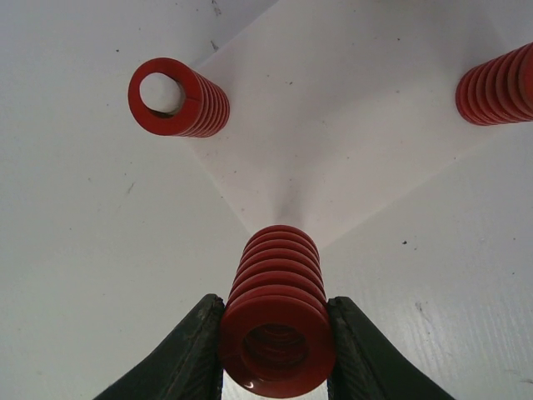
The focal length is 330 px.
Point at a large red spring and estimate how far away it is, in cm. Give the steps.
Location: (276, 350)
Endpoints: (222, 321), (326, 304)
Size in the image = sqrt((326 - 222)^2 + (321 - 304)^2) = 105 px
Real size: about 2.6 cm
Distance = focal length * real size / size in the image = 330 * 2.6 / 105 = 8.2 cm
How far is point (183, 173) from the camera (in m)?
0.20
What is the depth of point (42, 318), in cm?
22.3
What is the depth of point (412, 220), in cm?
19.1
